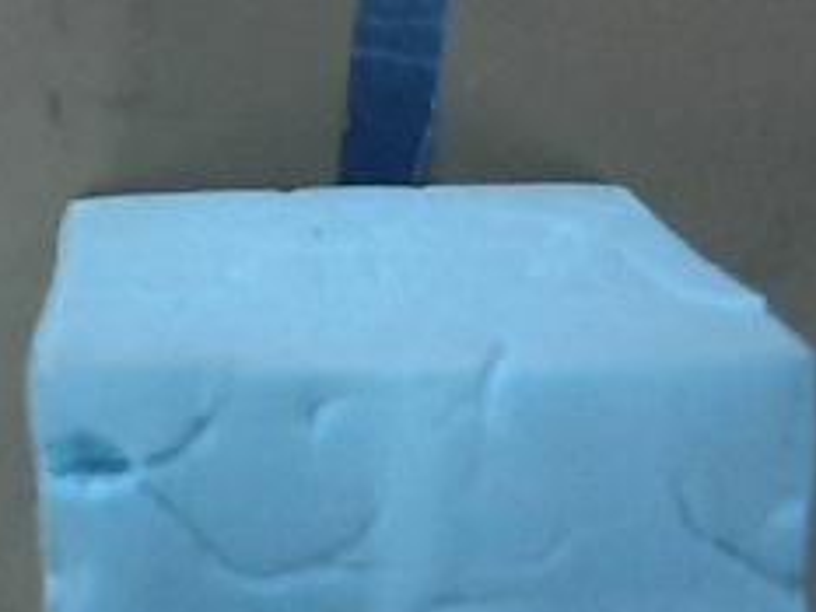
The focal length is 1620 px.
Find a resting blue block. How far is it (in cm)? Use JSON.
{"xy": [429, 477], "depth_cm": 12.3}
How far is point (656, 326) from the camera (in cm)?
12.7
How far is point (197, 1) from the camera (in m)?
0.17
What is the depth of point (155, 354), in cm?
12.3
